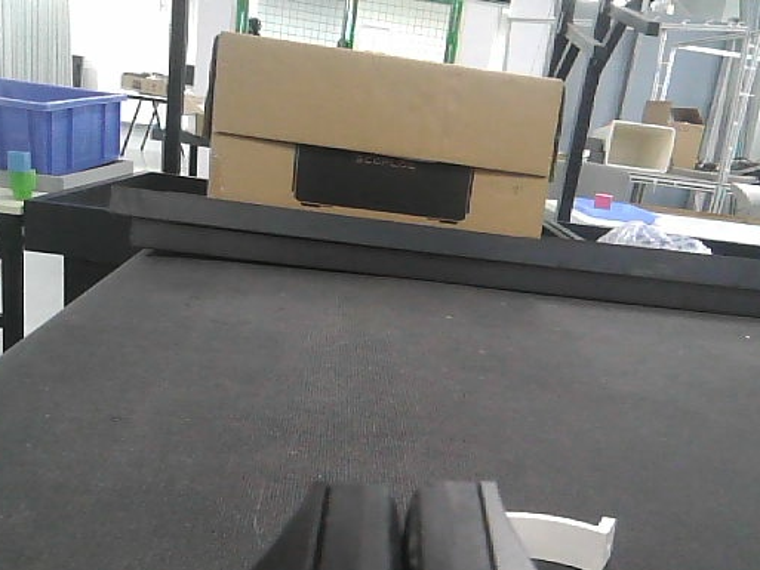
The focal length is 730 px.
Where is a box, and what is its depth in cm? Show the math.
Location: (328, 129)
Edge pixels: (213, 114), (551, 160)
Span in the image = √((551 - 213)² + (160 - 114)²) = 341 px
Physical span ≈ 45.5 cm
Distance from the camera = focal length · physical span / span in the image = 730 · 45.5 / 341 = 97.4 cm
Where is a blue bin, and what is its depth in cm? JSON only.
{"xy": [68, 126], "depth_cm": 156.8}
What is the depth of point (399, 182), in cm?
99.0
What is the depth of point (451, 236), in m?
0.984
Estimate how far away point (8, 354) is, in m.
0.606
